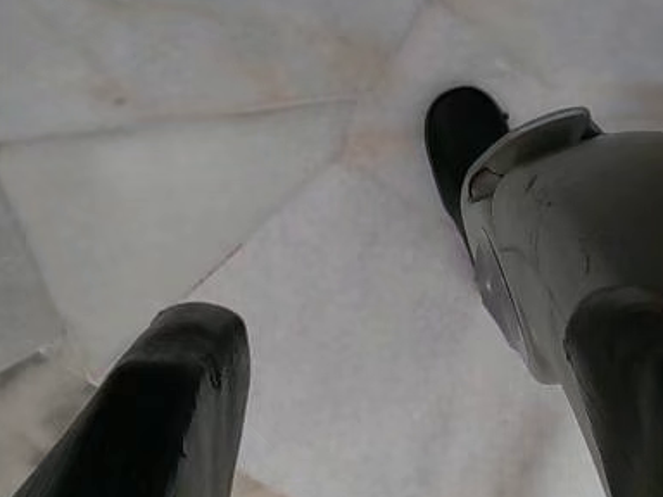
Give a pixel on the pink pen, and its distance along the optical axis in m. There isn't a pink pen in this view.
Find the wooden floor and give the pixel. I'd need a view that shows the wooden floor, and this one doesn't.
Point to the marble floor, then give the depth in m. <149, 128>, 0.62 meters
